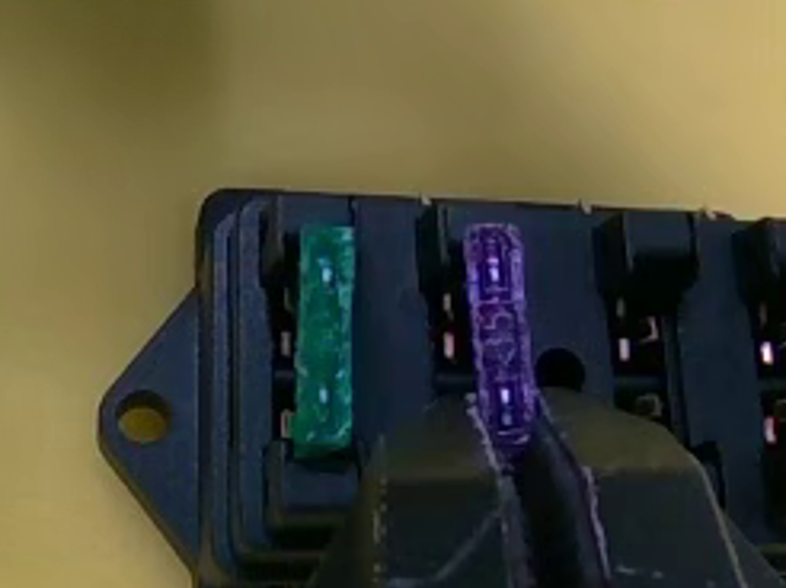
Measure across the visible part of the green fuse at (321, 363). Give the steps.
Real size ≈ 2.1 cm
Edges: (321, 228), (321, 455)
Apparent size = 455 − 228 = 227 px
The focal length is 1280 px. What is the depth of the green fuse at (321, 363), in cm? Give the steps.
Distance from the camera = focal length × real size ÷ apparent size = 1280 × 2.1 ÷ 227 = 11.8 cm
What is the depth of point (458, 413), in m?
0.102
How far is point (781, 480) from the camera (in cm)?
12.4
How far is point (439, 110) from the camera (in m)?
0.153
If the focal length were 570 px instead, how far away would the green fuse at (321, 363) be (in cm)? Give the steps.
Distance from the camera = focal length × real size ÷ apparent size = 570 × 2.1 ÷ 227 = 5.3 cm
